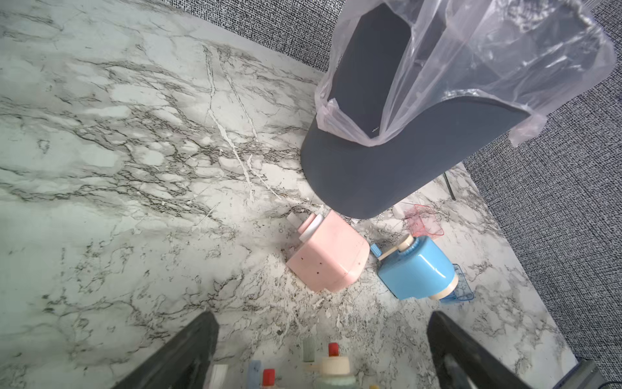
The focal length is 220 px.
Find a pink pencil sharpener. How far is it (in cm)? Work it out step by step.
Position in the image: (327, 262)
Opposite edges: (328, 214), (328, 289)
Size in the image = 289 - 214 = 75 px
True size ≈ 7.6 cm
Depth = focal length · true size / size in the image = 220 · 7.6 / 75 = 22.3 cm
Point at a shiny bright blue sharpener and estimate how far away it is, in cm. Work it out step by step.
Position in the image: (418, 273)
Opposite edges: (381, 279), (448, 259)
Size in the image = √((448 - 381)² + (279 - 259)²) = 70 px
True size ≈ 9.0 cm
Depth = focal length · true size / size in the image = 220 · 9.0 / 70 = 28.3 cm
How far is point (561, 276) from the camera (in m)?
0.55
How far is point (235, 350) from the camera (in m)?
0.20
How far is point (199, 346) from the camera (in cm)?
7.9
